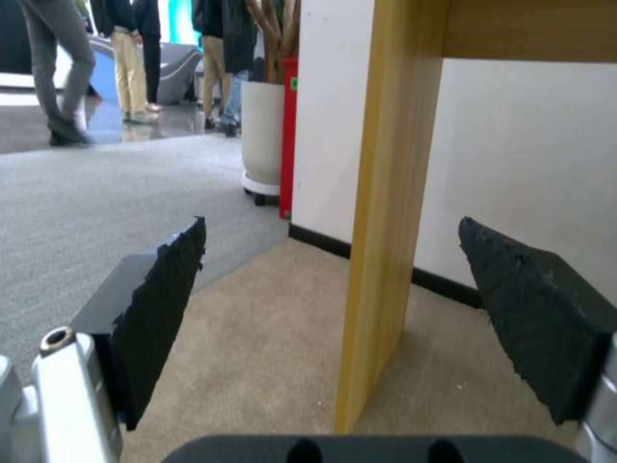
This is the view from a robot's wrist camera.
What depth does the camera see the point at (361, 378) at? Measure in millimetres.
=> Approximately 601 millimetres.
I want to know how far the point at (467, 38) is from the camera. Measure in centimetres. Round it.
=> Roughly 67 centimetres from the viewpoint.
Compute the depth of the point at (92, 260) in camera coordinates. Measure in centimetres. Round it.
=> Somewhere near 105 centimetres.
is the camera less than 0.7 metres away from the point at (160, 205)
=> No.
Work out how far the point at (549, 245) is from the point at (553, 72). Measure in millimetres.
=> Best guess: 351 millimetres.
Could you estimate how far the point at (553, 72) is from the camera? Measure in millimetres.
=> It's about 807 millimetres away.
